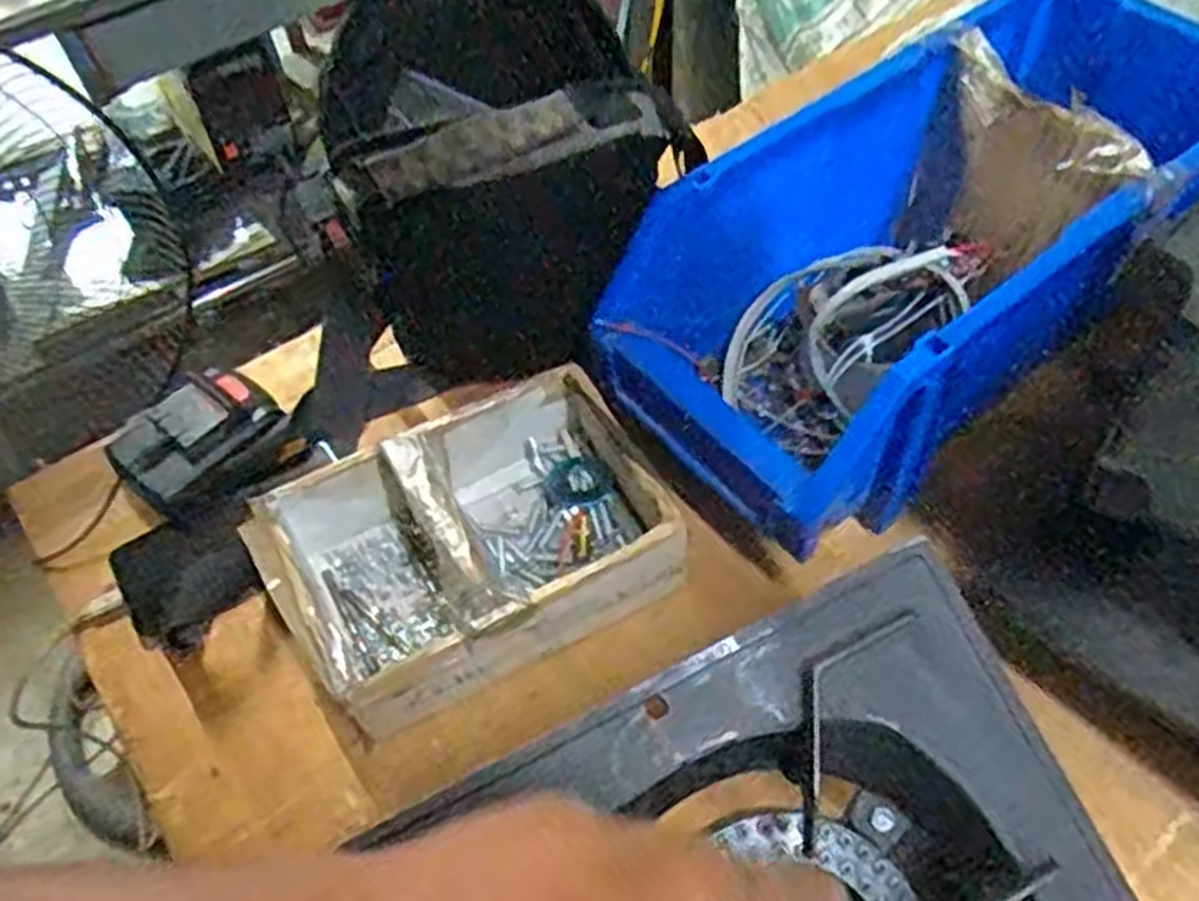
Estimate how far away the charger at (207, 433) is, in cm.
68.2
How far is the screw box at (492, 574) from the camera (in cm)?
59.1
